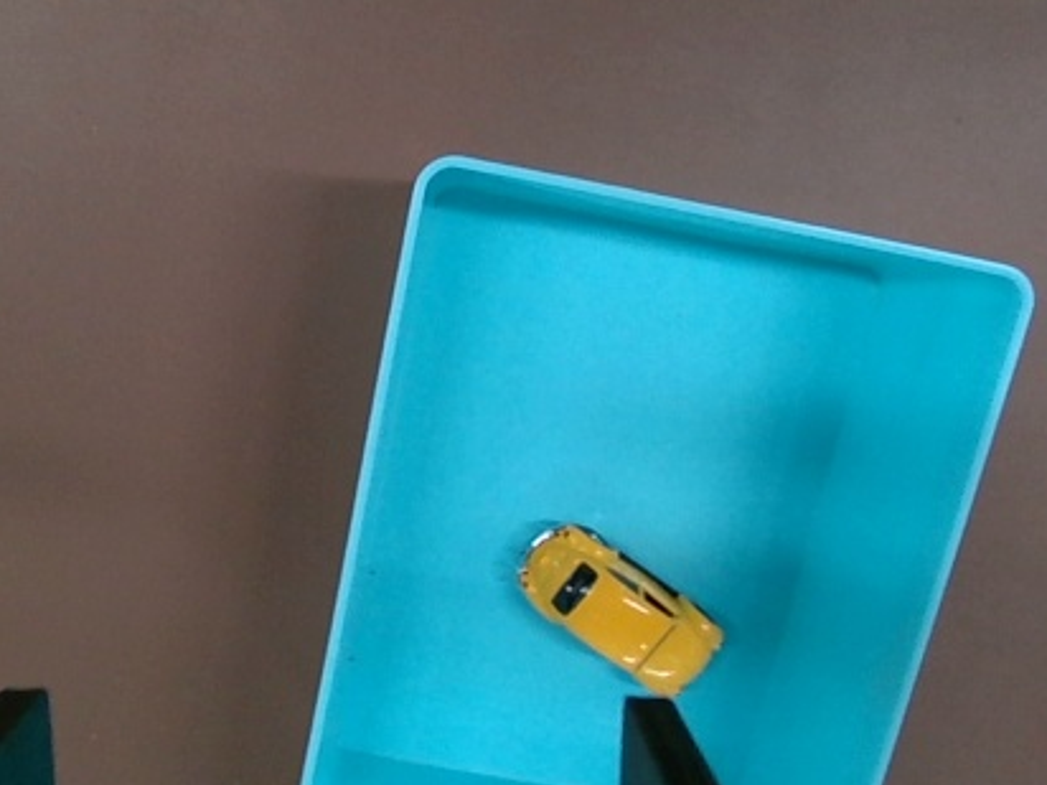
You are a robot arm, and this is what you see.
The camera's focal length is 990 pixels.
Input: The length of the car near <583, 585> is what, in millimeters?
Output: I'd put the car near <583, 585> at 100 millimeters.
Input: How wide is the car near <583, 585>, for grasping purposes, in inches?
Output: I'd estimate 1.7 inches.
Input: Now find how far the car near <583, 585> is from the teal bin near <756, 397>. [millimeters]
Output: The distance is about 125 millimeters.
